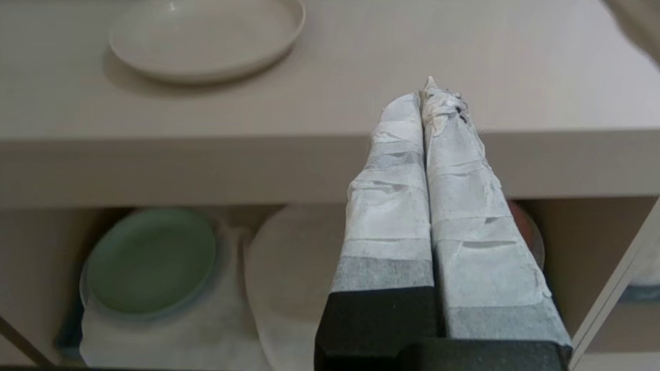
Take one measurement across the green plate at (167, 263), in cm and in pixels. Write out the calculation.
Physical size ≈ 20.0 cm
Edge pixels: (87, 263), (215, 263)
Apparent size = 215 - 87 = 128 px
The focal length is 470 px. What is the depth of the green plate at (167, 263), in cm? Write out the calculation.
Depth = focal length * physical size / apparent size = 470 * 20.0 / 128 = 73.4 cm
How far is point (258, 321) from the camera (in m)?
0.71
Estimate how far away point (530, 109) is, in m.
0.42
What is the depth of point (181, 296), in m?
0.72
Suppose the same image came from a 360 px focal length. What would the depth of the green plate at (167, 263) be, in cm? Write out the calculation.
Depth = focal length * physical size / apparent size = 360 * 20.0 / 128 = 56.2 cm
